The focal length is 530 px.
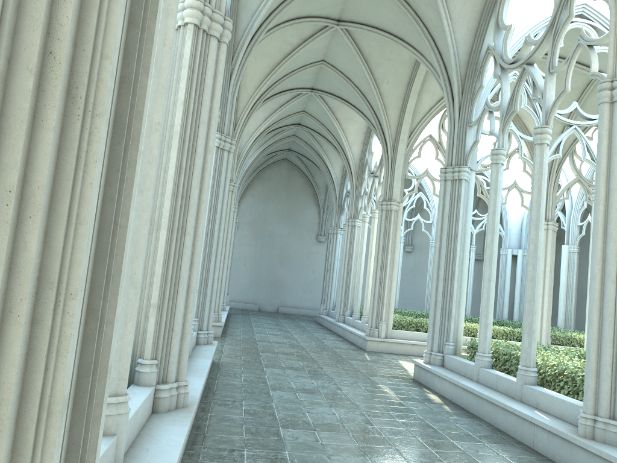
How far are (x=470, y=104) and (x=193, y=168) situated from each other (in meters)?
6.81

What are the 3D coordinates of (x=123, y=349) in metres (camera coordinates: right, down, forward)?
(-1.12, 0.72, 3.25)

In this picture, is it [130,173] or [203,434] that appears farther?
[203,434]

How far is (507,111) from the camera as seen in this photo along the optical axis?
8.57m

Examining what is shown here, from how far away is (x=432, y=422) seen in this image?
684cm

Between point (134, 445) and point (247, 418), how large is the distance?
2.53 m

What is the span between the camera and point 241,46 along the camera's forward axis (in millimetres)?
9672

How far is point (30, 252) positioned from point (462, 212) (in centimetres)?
944

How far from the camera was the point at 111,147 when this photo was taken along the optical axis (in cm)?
159

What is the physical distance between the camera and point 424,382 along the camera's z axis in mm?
9663

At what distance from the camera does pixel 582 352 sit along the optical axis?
915 cm

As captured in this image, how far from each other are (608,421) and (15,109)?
580 cm

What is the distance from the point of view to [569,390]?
693 cm

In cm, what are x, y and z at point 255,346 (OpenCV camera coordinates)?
(-124, 271, 1261)

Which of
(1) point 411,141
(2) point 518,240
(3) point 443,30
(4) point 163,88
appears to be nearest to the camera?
(4) point 163,88

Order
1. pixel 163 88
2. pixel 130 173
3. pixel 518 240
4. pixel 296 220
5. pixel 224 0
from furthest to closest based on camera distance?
pixel 296 220
pixel 518 240
pixel 224 0
pixel 163 88
pixel 130 173

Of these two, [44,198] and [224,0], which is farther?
[224,0]

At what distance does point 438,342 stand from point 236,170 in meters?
11.1

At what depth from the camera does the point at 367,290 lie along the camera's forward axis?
1623cm

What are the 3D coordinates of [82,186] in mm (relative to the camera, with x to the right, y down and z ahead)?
(-507, -101, 1200)

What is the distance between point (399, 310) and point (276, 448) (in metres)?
17.6

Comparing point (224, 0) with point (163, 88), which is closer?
point (163, 88)

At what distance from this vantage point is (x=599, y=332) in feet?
17.8
